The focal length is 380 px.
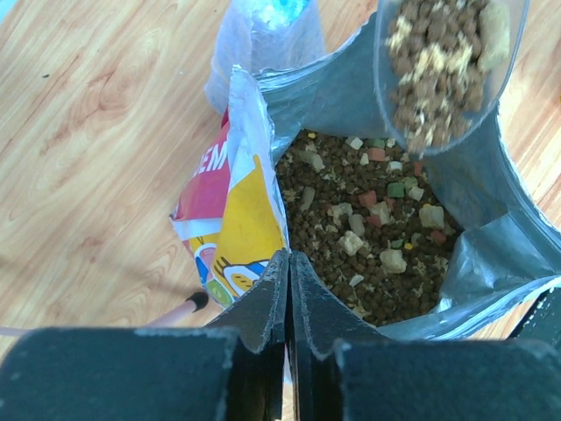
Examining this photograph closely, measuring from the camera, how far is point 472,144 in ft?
0.736

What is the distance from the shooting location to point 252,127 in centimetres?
15.8

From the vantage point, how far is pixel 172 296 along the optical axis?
448 millimetres

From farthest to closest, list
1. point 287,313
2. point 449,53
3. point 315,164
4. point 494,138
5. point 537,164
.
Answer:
point 537,164, point 315,164, point 494,138, point 449,53, point 287,313

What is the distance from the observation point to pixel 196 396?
3.1 centimetres

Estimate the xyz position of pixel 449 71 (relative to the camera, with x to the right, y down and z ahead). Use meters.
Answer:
(0.069, -0.057, 0.152)

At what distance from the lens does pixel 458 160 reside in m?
0.257

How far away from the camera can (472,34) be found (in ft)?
0.492

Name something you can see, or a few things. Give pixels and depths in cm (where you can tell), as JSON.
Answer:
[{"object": "scoop", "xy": [439, 61], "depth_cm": 15.2}, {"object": "crumpled clear plastic package", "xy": [266, 35]}]

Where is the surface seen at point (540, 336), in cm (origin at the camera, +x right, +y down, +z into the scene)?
(31.3, 15.2, 44.0)

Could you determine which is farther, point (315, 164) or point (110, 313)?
point (110, 313)

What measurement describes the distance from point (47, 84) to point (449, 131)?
0.466m

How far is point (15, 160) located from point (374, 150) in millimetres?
411

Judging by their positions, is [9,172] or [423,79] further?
[9,172]

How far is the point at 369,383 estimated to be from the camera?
0.031m

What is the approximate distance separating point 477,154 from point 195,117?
1.057 feet

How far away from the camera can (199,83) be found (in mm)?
448

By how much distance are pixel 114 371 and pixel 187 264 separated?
1.406ft
